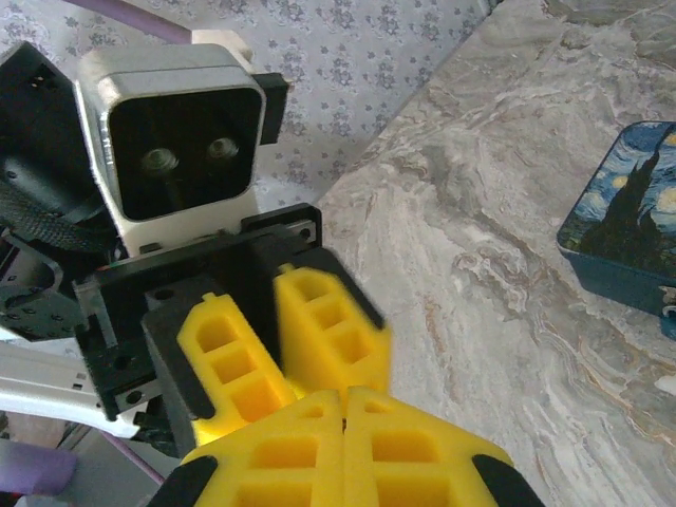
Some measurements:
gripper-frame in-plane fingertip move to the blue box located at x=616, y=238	Right by 19.9 centimeters; down by 4.7 centimeters
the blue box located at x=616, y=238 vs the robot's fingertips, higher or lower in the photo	Higher
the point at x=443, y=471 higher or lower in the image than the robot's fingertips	Lower
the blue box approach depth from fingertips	20.3 centimeters
